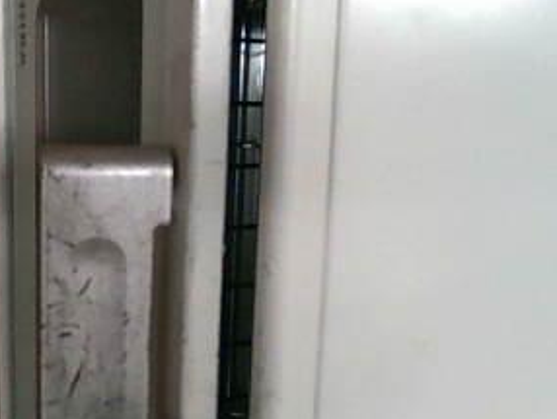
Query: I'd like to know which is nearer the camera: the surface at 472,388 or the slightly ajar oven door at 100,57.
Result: surface at 472,388
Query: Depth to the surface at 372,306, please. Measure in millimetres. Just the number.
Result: 159
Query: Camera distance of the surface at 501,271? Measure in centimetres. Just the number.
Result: 17.9
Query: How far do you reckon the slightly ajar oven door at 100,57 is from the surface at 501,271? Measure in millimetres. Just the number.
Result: 141
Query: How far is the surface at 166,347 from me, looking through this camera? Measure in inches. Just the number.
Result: 5.9
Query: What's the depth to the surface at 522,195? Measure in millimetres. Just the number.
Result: 179
